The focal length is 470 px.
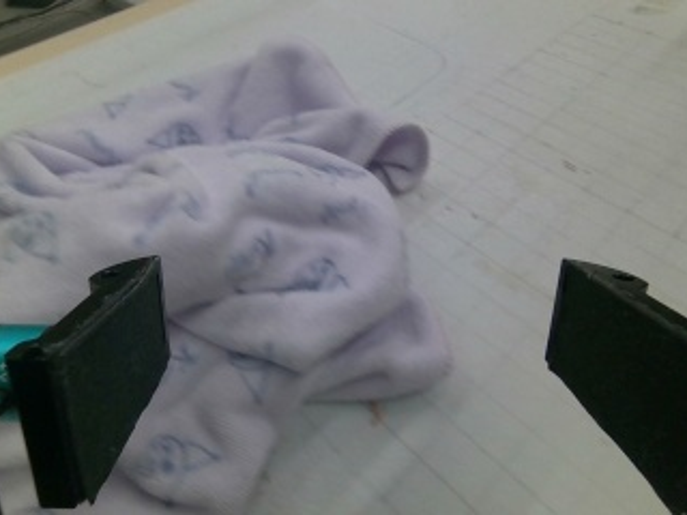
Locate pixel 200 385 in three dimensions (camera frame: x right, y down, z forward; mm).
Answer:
(-51, 46, 163)

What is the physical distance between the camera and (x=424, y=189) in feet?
0.854

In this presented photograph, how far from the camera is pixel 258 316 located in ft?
0.511

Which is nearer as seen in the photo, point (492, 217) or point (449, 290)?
point (449, 290)

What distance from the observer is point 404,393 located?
187 mm

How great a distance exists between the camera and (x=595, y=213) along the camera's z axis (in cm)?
25.3

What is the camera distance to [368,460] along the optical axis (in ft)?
0.568

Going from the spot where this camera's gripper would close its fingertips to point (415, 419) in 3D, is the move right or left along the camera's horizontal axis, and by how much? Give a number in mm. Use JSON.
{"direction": "right", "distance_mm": 26}

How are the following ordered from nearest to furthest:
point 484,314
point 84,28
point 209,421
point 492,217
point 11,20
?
point 209,421 → point 484,314 → point 492,217 → point 84,28 → point 11,20

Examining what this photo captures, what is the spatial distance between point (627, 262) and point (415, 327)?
0.389 feet

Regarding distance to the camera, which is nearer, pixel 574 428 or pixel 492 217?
pixel 574 428

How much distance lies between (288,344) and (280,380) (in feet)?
0.063

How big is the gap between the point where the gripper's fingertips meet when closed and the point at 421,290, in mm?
111

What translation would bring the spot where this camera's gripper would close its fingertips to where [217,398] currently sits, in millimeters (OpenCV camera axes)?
(-46, 42, 48)

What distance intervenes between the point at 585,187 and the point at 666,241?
0.047 m

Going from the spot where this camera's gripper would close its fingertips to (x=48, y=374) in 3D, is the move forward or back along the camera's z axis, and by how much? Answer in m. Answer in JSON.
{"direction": "back", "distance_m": 0.056}

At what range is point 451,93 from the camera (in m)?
0.321

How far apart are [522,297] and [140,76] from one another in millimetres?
295

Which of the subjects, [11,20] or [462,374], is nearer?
[462,374]

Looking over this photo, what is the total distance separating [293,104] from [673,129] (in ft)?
0.781

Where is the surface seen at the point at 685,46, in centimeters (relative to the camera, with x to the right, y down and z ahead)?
(25.9, -16.1, 37.1)

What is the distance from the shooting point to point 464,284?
0.729 ft

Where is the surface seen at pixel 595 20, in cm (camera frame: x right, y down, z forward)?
(20.8, -19.7, 39.9)

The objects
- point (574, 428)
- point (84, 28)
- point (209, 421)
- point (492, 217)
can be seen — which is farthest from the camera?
point (84, 28)

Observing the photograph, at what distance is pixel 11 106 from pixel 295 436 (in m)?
0.301

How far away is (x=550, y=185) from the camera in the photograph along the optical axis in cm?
26.5

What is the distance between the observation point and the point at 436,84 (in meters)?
0.327
